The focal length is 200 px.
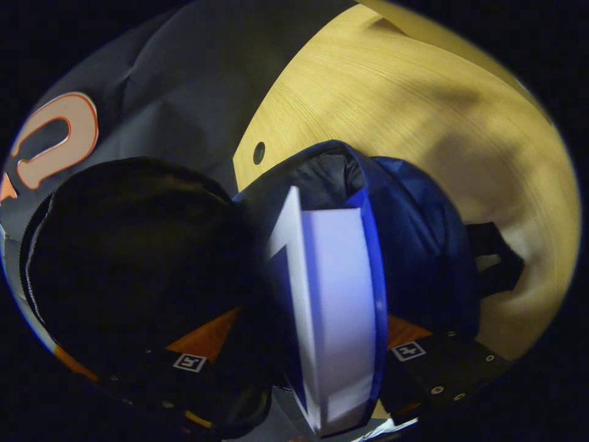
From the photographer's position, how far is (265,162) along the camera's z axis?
1.222 feet

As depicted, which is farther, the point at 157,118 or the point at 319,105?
the point at 157,118

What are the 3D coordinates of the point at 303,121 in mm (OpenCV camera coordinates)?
(16, -178, 276)

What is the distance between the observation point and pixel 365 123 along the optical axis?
0.191 meters

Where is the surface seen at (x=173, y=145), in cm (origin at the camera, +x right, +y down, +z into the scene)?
(-28.3, -20.5, 37.3)

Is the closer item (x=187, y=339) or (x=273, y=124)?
(x=187, y=339)

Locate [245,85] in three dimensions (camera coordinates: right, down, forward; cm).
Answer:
(-10.6, -35.2, 33.8)

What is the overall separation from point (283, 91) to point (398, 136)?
280 millimetres

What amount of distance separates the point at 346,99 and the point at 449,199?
18.5cm

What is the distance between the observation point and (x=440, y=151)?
0.129m

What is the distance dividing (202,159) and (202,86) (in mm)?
215

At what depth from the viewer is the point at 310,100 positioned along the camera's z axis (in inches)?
10.15

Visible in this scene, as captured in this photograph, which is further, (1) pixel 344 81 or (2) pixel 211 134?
(2) pixel 211 134

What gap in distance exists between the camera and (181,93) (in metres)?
0.275

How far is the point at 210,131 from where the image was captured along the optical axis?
39.9 cm

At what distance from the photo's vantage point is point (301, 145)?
284mm

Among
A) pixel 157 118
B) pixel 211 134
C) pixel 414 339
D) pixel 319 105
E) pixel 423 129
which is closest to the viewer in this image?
pixel 414 339

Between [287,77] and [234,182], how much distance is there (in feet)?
1.123

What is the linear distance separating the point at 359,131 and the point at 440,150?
99mm

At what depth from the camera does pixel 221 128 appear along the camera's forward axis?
1.332ft

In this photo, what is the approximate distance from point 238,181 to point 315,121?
29.4 centimetres

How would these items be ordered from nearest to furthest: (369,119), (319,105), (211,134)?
(369,119)
(319,105)
(211,134)

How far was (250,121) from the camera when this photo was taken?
430 millimetres
